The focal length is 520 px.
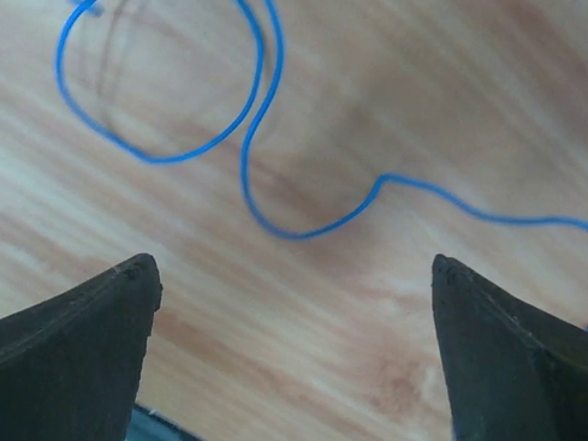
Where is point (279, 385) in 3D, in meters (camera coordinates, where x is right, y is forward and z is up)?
(-0.007, 0.252, -0.080)

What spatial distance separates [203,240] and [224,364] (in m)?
0.07

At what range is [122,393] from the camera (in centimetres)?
12.5

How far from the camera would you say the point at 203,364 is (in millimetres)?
254

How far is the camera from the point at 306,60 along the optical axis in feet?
0.53

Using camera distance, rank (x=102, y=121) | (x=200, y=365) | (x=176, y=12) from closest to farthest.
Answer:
(x=176, y=12), (x=102, y=121), (x=200, y=365)

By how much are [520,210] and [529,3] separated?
0.226ft

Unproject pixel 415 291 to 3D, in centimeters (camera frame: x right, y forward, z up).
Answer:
(4.8, 20.4, -2.8)

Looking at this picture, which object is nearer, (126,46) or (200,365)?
(126,46)

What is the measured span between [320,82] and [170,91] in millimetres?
52

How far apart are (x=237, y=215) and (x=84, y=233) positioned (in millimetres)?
70

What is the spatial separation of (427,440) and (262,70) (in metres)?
0.20

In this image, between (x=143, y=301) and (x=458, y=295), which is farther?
(x=143, y=301)

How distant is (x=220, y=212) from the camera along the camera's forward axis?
0.20 m

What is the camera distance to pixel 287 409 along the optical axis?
26.1 centimetres

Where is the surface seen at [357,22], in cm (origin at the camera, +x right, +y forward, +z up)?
(1.9, 15.2, 5.9)

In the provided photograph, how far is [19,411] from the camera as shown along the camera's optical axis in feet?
0.27

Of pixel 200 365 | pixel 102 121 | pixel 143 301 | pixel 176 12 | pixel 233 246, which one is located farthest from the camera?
pixel 200 365

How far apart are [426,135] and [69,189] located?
141 millimetres

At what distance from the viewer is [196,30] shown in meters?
0.16

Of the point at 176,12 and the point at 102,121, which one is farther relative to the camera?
the point at 102,121

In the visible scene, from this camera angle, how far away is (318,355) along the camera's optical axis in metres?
0.23

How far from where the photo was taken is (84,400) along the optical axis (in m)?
0.10
